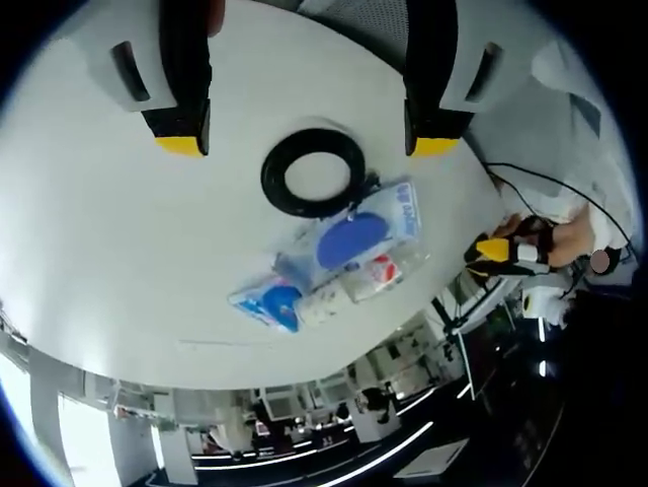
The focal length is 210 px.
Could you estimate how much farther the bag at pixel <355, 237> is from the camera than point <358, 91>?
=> Around 0.127 m, I think.
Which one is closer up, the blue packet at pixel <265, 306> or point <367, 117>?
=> Point <367, 117>, it seems.
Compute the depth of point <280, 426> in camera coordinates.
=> Depth: 2.071 m.
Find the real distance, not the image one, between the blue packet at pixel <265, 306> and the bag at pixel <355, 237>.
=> Roughly 0.171 m in a straight line.
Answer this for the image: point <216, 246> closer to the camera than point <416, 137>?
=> no
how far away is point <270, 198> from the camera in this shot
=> Somewhere near 0.216 m.
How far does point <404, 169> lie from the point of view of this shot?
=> Somewhere near 0.245 m.
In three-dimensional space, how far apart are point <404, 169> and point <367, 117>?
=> Somewhere around 0.091 m.
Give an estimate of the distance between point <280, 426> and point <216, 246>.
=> 2.941 m or so.
